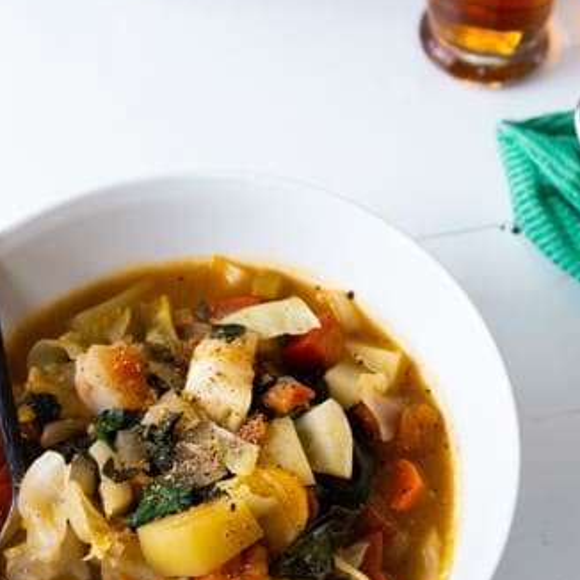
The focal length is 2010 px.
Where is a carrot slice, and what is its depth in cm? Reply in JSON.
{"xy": [287, 395], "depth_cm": 73.7}
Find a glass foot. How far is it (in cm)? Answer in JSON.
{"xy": [484, 52], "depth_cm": 89.5}
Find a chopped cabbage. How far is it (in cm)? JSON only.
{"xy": [45, 506], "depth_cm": 70.7}
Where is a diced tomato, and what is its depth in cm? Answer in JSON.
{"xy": [235, 575], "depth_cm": 68.5}
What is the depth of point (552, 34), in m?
0.924
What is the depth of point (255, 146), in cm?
87.6
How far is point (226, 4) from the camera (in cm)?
93.7
